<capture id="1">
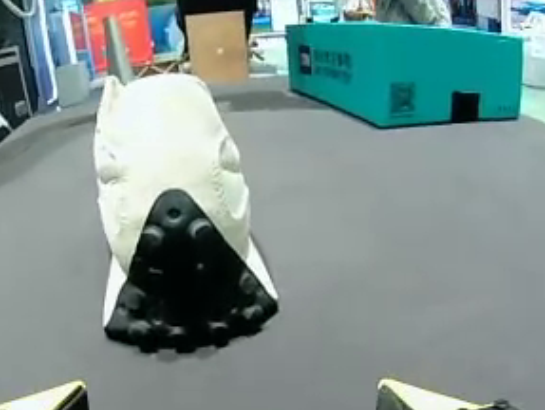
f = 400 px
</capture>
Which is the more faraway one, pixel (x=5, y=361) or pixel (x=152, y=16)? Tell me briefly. Probably pixel (x=152, y=16).
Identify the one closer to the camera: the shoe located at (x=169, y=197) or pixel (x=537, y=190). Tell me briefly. The shoe located at (x=169, y=197) sits closer.
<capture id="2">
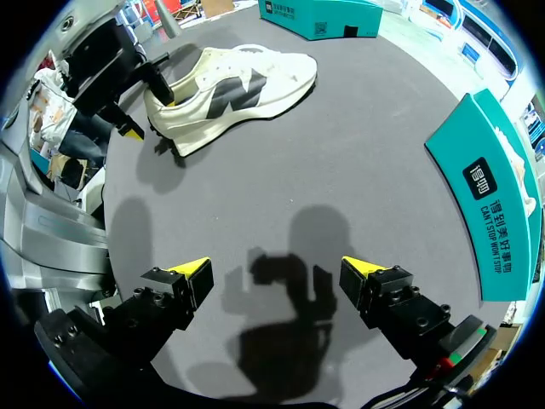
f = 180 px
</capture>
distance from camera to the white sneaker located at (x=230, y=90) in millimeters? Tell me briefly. It's 207 millimetres away.
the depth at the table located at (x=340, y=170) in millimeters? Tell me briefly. Its depth is about 232 millimetres.
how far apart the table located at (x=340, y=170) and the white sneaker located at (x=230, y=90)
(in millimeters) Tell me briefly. Best guess: 186 millimetres.
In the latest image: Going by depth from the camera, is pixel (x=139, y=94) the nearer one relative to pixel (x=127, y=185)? No
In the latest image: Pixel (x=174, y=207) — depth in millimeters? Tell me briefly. Roughly 238 millimetres.
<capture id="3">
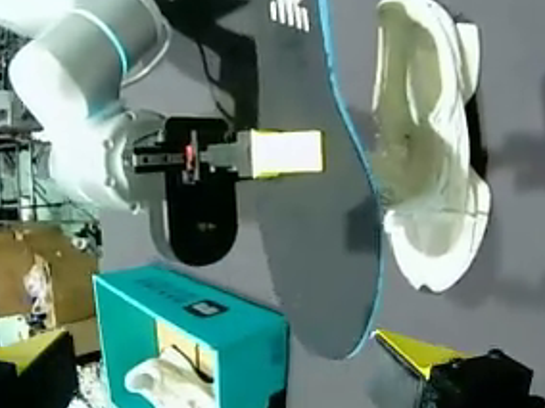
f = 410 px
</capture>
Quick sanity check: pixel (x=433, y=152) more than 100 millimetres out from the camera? Yes
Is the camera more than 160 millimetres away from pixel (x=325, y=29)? Yes
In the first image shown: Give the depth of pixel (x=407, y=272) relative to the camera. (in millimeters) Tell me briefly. Depth: 232 millimetres.
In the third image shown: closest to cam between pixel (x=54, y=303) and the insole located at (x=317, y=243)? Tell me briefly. Looks like the insole located at (x=317, y=243).
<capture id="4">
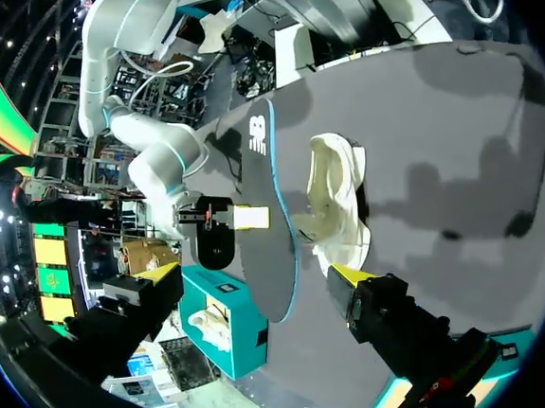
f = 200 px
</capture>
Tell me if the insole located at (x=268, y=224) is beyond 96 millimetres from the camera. Yes
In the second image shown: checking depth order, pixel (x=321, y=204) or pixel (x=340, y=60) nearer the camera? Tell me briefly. Pixel (x=321, y=204) is closer.
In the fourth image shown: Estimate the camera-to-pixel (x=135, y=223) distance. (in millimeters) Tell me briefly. That's 3193 millimetres.
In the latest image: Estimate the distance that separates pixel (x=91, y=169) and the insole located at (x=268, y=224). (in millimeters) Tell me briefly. roughly 2313 millimetres
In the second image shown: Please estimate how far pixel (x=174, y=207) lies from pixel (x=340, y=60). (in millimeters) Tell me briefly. Looks like 458 millimetres.
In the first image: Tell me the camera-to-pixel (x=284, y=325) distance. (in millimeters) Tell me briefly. Roughly 197 millimetres from the viewpoint.
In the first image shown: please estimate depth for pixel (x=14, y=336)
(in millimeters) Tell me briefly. That's 189 millimetres.
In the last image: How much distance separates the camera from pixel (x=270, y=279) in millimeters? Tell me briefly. 204 millimetres, roughly.
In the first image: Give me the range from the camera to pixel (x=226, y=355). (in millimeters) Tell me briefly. Maybe 179 millimetres.
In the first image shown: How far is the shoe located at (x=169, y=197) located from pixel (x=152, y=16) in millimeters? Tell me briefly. ~6614 millimetres
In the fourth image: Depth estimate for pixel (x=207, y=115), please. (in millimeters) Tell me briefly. Close to 2320 millimetres.
